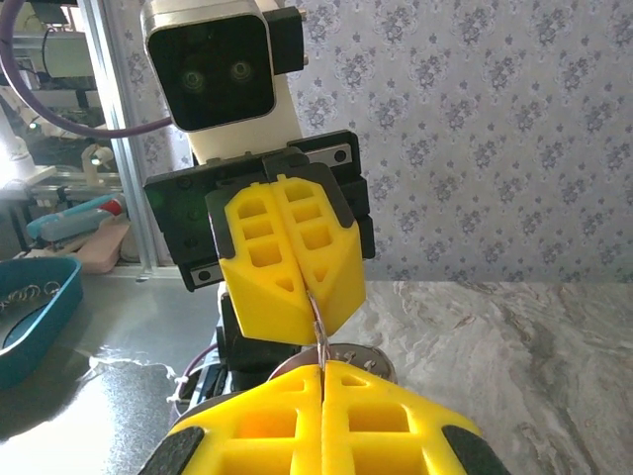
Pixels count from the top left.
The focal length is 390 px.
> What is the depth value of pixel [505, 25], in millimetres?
571 mm, roughly.
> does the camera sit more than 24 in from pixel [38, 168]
Yep
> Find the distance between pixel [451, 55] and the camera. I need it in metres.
0.591 m.
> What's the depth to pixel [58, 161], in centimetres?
Around 112.2 cm.
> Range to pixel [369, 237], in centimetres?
Roughly 20.2 cm from the viewpoint.
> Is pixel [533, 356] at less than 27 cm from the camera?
Nope
